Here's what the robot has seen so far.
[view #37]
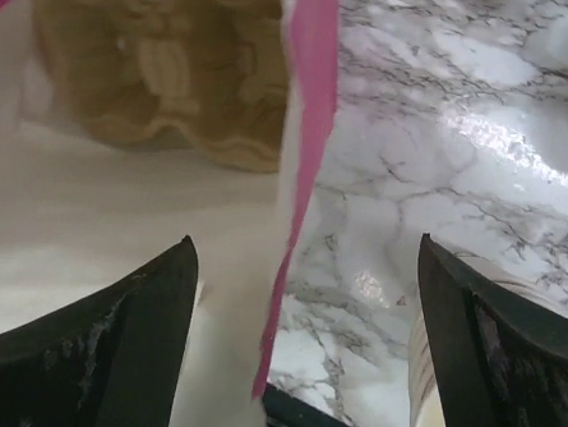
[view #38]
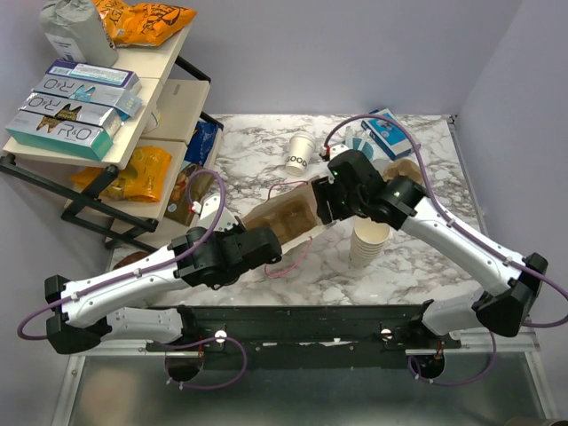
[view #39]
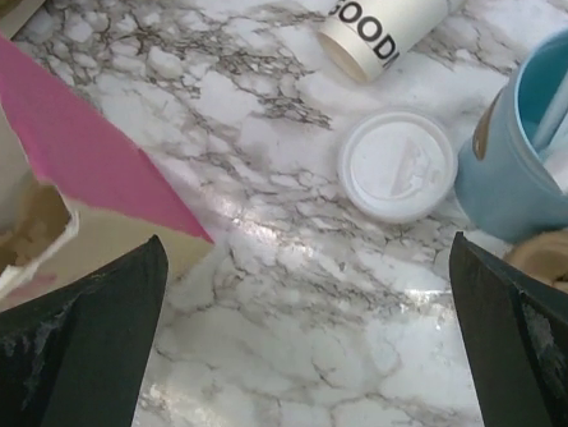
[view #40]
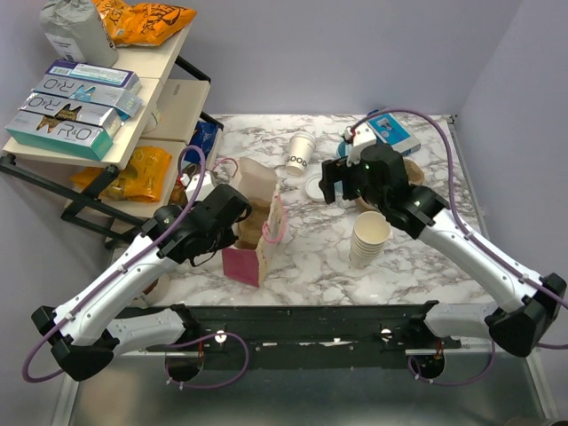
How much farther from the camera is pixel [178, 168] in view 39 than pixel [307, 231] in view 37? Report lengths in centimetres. 6.5 cm.
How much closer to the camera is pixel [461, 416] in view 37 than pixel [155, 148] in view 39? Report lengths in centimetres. 35.0 cm.
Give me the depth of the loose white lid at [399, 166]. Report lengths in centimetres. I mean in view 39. 39.5 cm.
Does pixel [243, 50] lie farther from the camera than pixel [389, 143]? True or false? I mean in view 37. False.
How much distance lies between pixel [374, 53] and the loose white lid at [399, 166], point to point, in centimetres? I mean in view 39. 9.2 cm.
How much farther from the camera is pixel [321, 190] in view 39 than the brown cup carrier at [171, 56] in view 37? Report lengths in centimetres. 13.6 cm.
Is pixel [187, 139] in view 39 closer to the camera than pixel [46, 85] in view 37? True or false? False.
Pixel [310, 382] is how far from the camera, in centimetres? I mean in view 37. 39.7 cm.
